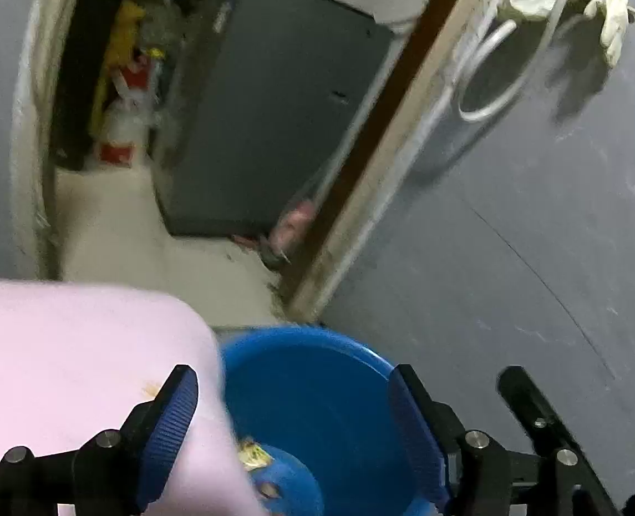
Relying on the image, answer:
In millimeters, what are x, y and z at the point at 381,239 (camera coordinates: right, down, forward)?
(167, -48, 875)

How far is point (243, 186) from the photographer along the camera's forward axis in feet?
3.415

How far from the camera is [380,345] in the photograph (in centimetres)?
88.4

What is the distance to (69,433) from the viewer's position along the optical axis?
123 millimetres

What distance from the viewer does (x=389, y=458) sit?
367mm

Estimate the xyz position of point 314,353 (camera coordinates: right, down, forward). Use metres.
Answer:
(-0.003, 0.118, 0.410)

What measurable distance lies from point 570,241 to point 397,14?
2.969ft

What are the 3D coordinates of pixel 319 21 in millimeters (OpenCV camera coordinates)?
(19, -649, 770)

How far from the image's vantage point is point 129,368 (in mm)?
173

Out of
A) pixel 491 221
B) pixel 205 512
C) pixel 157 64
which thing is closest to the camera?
pixel 205 512

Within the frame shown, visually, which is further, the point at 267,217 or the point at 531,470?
the point at 267,217

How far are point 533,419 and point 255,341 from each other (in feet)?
0.960

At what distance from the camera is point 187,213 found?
1027 millimetres

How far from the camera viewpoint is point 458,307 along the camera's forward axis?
0.701 meters

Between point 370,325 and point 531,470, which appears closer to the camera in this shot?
point 531,470

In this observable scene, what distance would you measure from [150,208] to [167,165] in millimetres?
183

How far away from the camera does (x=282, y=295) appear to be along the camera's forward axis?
1045 mm

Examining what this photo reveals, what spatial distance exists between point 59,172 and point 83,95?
1.086 feet

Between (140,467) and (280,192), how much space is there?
3.592 feet

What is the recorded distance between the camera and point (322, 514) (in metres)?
0.442

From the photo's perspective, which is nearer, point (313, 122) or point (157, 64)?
point (313, 122)

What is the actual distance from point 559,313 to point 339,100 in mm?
841

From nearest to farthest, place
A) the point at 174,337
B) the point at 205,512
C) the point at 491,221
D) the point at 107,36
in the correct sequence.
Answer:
the point at 205,512 < the point at 174,337 < the point at 491,221 < the point at 107,36
